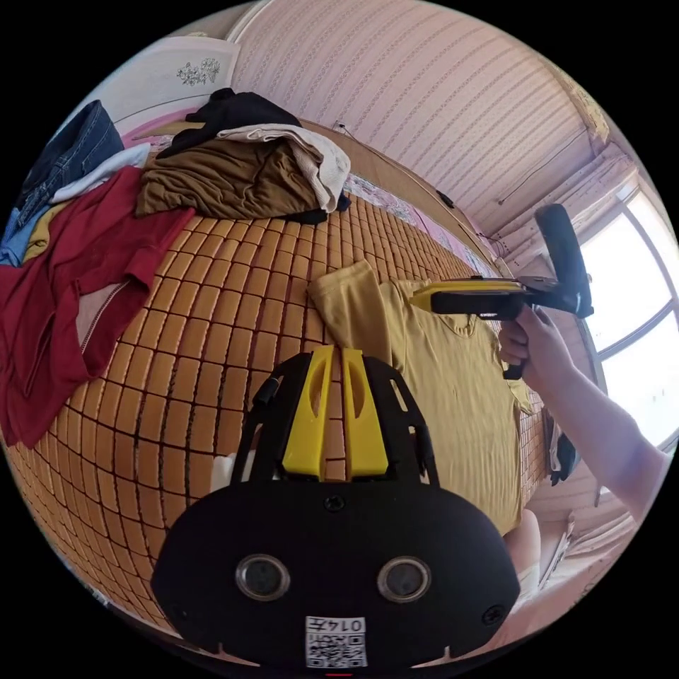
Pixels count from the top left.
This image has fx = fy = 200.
the spot at pixel <450, 439> further than 60 cm from cam
no
camera to the spot at pixel <425, 235> distance pls
(in centimetres) Round it.
50
What's the camera's distance to the spot at pixel <300, 448> in centimetres? Round it.
6
Give me the direct distance from the spot at pixel <242, 189> to the spot at pixel <300, 448>. (in centimetres) Round it.
31
Report the depth value at the spot at pixel <242, 189>. (in centimetres) Round it.
20
Less than 50 cm between the lens and the spot at pixel <371, 283>?
yes
the depth at the spot at pixel <433, 351> in centimetres? Round it.
29
Estimate the distance that separates the spot at pixel <433, 351> and the spot at pixel <425, 235>. (in centimetres) Round it.
40
